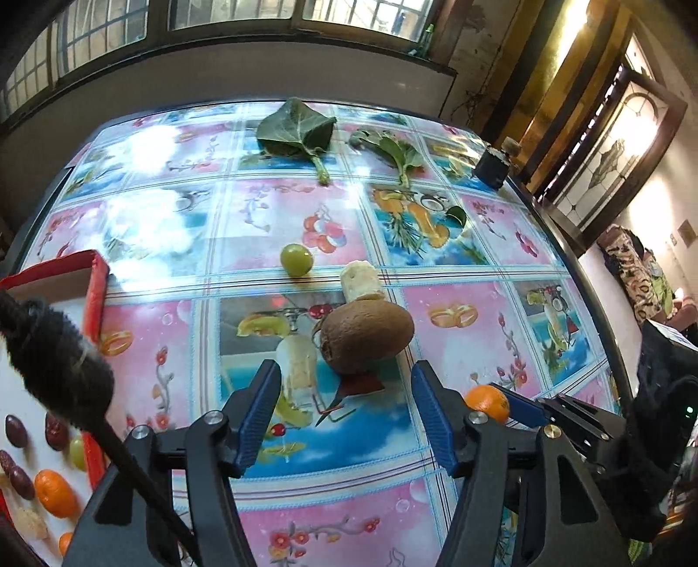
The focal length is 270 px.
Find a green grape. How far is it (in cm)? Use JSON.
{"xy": [297, 260], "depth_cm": 19.2}
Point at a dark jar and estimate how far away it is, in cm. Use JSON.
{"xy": [492, 165], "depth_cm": 35.6}
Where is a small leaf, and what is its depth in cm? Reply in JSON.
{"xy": [456, 217], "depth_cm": 29.3}
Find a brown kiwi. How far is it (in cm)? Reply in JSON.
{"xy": [367, 335], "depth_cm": 14.6}
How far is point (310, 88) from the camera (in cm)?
89.0
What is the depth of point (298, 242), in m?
0.224
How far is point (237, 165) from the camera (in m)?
0.271
